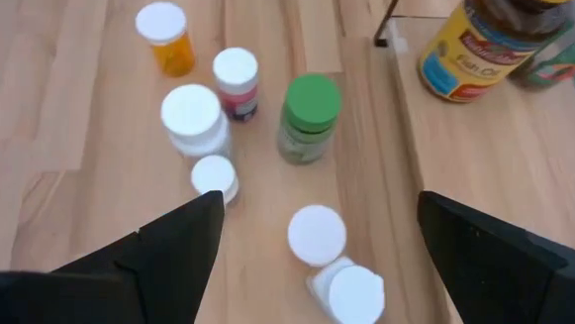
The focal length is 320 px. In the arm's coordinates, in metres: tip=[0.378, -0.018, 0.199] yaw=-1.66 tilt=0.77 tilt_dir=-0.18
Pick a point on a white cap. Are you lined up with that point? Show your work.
White cap: pixel (318, 226)
Spot straight below the gripper: (293, 248)
Error right in the image: about 0.019 m
Error up in the image: about 0.017 m
Image right, in the arm's axes = (cos(yaw), sin(yaw)) = (cos(-1.66), sin(-1.66)) = (-0.089, -0.996)
Image up, in the arm's axes = (-sin(yaw), cos(yaw)) = (0.996, -0.089)
Move = error right * image right + error up * image up = 0.019 * (-0.089, -0.996) + 0.017 * (0.996, -0.089) = (0.015, -0.020) m
Target = tip + move = (0.378, -0.018) + (0.015, -0.020) = (0.393, -0.038) m
Distance to move = sqrt(0.015^2 + (-0.020)^2) = 0.025 m
Lined up (within 0.02 m)? 0.025 >= 0.02, so no
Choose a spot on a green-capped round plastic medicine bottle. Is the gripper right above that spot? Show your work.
Green-capped round plastic medicine bottle: pixel (311, 110)
Spot straight below the gripper: (293, 248)
Error right in the image: about 0.010 m
Error up in the image: about 0.098 m
Image right, in the arm's axes = (cos(yaw), sin(yaw)) = (cos(-1.66), sin(-1.66)) = (-0.089, -0.996)
Image up, in the arm's axes = (-sin(yaw), cos(yaw)) = (0.996, -0.089)
Move = error right * image right + error up * image up = 0.010 * (-0.089, -0.996) + 0.098 * (0.996, -0.089) = (0.097, -0.019) m
Target = tip + move = (0.378, -0.018) + (0.097, -0.019) = (0.475, -0.037) m
Distance to move = sqrt(0.097^2 + (-0.019)^2) = 0.099 m
Lined up (within 0.02 m)? 0.099 >= 0.02, so no
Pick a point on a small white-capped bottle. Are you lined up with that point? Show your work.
Small white-capped bottle: pixel (192, 115)
Spot straight below the gripper: (293, 248)
Error right in the image: about -0.077 m
Error up in the image: about 0.089 m
Image right, in the arm's axes = (cos(yaw), sin(yaw)) = (cos(-1.66), sin(-1.66)) = (-0.089, -0.996)
Image up, in the arm's axes = (-sin(yaw), cos(yaw)) = (0.996, -0.089)
Move = error right * image right + error up * image up = -0.077 * (-0.089, -0.996) + 0.089 * (0.996, -0.089) = (0.095, 0.069) m
Target = tip + move = (0.378, -0.018) + (0.095, 0.069) = (0.473, 0.051) m
Distance to move = sqrt(0.095^2 + 0.069^2) = 0.117 m
Lined up (within 0.02 m)? 0.117 >= 0.02, so no
